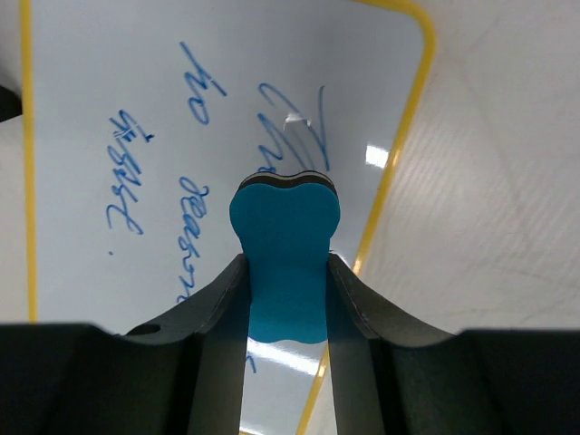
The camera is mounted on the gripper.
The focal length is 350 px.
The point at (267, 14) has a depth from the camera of 173 millimeters.
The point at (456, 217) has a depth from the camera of 196 millimeters.
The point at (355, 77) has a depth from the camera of 179 millimeters.
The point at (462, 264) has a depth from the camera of 205 millimeters.
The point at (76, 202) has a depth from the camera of 219 millimeters.
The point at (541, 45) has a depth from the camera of 166 millimeters.
